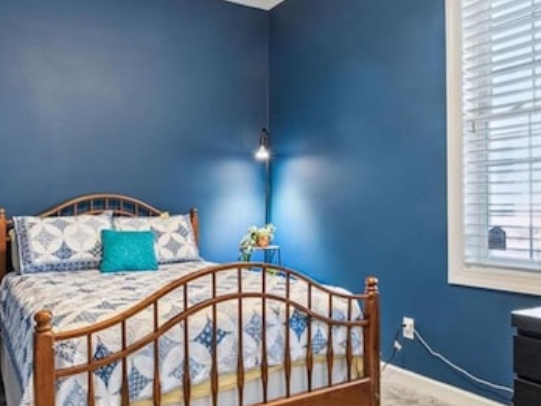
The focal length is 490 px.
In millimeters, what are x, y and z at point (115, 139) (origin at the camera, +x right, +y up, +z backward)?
(-1228, 504, -3821)

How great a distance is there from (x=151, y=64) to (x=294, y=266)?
207cm

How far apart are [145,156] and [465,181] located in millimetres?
2405

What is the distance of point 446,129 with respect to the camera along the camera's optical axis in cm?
295

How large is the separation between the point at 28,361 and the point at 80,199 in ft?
6.56

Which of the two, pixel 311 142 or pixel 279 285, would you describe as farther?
pixel 311 142

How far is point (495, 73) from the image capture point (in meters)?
2.76

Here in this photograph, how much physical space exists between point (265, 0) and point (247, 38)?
0.35 meters

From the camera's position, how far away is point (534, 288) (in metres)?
2.47

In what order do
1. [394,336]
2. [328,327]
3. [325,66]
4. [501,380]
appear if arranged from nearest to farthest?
[328,327], [501,380], [394,336], [325,66]

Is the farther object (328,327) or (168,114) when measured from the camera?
(168,114)

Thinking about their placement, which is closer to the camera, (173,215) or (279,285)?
(279,285)

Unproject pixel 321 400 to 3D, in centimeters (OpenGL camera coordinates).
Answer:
(21, -85, -214)

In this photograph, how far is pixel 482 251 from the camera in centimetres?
282

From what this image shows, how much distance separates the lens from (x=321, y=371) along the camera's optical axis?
2230mm

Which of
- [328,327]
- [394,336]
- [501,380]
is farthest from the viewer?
[394,336]

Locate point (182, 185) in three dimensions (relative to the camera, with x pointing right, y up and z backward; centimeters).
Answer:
(-75, 15, -413)

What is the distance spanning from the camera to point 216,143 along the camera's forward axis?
4.32 meters

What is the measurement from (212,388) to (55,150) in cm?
244

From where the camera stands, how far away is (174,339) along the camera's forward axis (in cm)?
183

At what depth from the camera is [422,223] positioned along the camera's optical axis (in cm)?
311

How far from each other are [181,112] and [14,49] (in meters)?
1.33

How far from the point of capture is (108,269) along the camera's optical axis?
10.1 feet
